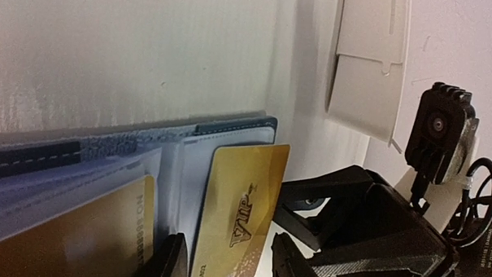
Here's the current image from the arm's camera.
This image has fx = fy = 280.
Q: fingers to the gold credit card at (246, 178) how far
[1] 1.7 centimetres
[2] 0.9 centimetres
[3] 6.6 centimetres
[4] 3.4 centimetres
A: 4
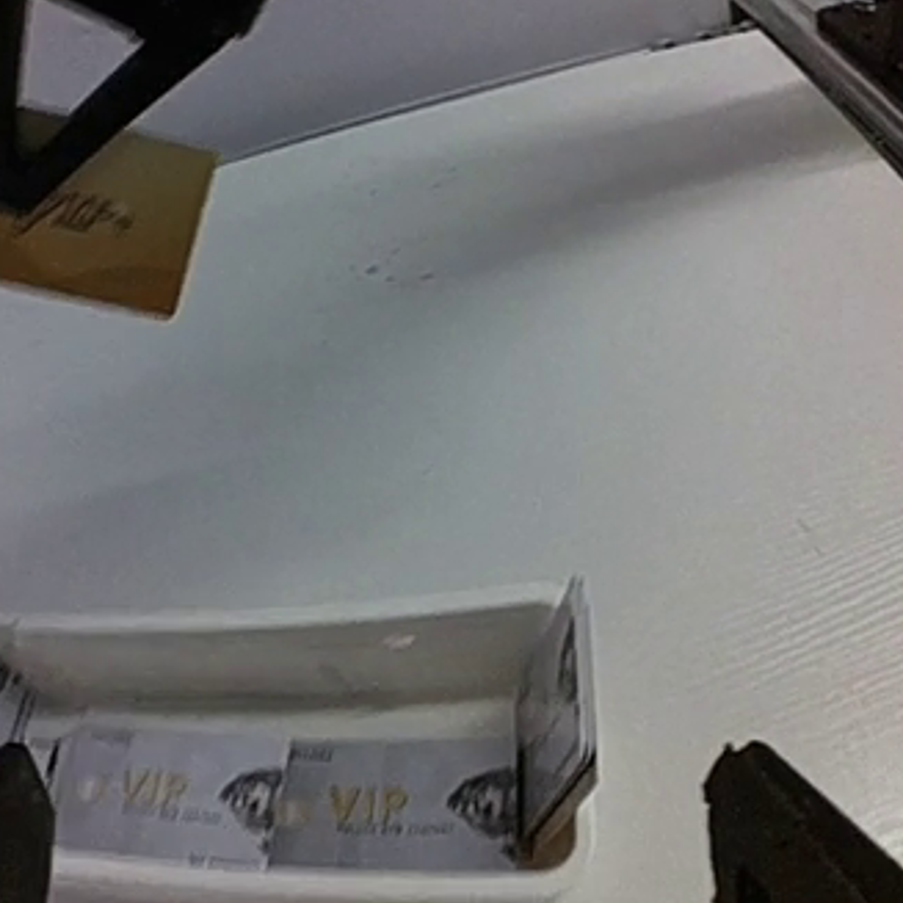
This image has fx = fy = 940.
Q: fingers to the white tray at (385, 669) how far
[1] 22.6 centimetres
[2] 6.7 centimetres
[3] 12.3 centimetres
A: 1
